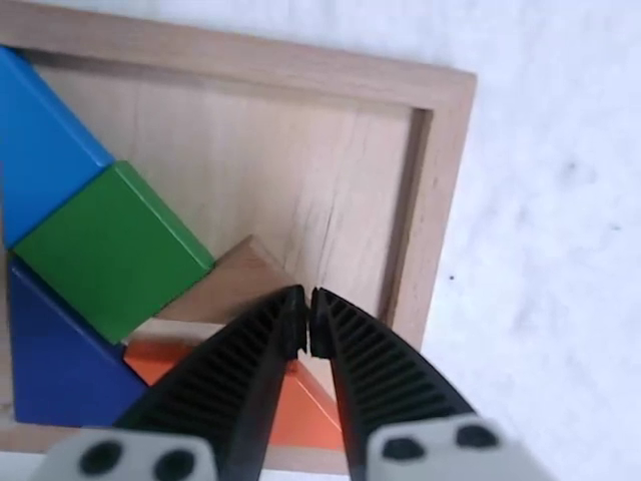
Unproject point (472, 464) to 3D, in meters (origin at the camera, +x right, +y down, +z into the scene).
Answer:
(0.021, 0.033, 0.068)

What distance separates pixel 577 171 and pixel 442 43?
0.051 meters

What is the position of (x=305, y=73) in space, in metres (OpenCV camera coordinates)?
(-0.006, -0.040, 0.108)

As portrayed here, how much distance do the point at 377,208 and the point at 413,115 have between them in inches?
1.01

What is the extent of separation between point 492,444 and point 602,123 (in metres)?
0.093

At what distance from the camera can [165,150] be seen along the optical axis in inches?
4.55

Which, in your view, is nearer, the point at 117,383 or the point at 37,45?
the point at 37,45

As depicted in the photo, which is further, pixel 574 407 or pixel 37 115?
pixel 574 407

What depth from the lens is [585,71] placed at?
0.117m

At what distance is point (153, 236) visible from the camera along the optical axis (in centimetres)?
11.2

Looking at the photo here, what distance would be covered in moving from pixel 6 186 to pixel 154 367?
0.187 ft

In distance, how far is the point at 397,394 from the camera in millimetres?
88

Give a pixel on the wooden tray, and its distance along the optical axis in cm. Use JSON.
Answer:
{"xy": [441, 200], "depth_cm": 11.8}

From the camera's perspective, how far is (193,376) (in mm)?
93

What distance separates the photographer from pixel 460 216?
0.411 feet

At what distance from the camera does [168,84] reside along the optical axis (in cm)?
11.1

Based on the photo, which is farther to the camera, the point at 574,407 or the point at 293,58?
the point at 574,407

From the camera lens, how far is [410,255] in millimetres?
121
